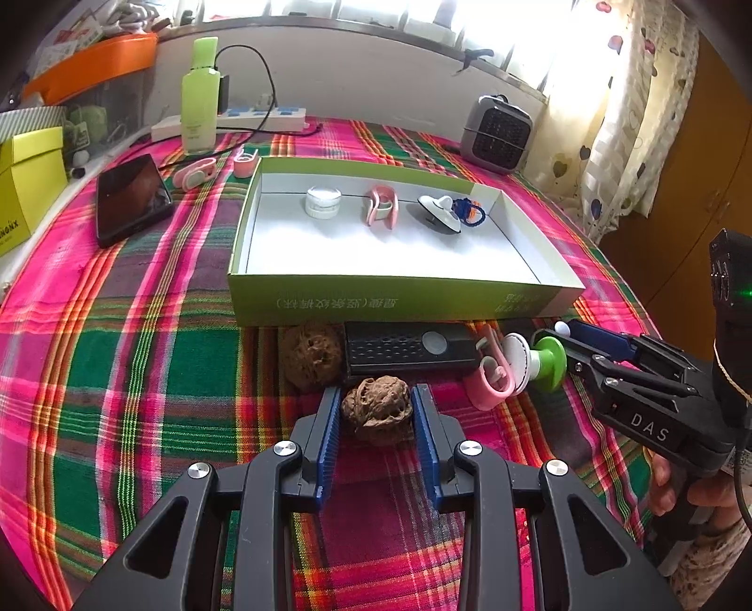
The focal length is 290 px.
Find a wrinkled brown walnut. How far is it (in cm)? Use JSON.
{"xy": [377, 408], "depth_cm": 10.3}
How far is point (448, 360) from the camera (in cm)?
12.9
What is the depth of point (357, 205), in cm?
23.5
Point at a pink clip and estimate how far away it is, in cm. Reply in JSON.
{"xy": [494, 370], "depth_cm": 13.7}
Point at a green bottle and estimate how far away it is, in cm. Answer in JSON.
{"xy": [191, 105], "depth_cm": 21.1}
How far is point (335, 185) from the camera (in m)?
0.229
